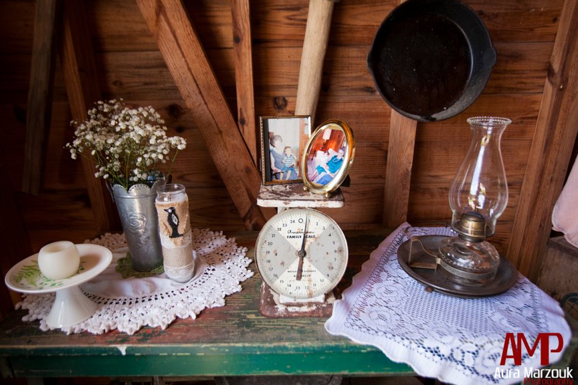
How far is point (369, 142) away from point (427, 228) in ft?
1.29

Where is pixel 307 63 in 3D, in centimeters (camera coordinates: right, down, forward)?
(6, -42, 111)

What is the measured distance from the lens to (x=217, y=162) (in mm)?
1240

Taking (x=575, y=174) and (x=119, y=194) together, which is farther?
(x=575, y=174)

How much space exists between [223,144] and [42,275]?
25.7 inches

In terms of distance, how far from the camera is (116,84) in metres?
1.23

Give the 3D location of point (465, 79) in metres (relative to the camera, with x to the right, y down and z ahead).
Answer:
(0.56, -0.35, 1.08)

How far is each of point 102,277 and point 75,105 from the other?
0.59m

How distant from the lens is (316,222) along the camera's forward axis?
86cm

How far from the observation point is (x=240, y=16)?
1.10m

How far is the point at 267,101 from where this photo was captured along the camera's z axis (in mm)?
1265

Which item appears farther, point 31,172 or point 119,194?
point 31,172

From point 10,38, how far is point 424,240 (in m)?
1.56

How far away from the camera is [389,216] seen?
1.36 m

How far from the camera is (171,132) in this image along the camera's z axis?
1.28 metres

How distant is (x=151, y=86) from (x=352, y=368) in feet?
3.65

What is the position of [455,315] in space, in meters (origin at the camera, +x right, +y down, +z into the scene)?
(0.41, 0.30, 0.85)

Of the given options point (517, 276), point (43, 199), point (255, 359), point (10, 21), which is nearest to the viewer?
point (255, 359)

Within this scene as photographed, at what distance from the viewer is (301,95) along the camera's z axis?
3.77 ft

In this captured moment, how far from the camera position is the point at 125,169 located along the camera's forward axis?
3.18 feet

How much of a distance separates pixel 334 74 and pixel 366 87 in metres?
0.13

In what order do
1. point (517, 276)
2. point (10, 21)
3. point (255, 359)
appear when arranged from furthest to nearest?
1. point (10, 21)
2. point (517, 276)
3. point (255, 359)

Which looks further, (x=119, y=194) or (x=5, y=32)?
(x=5, y=32)
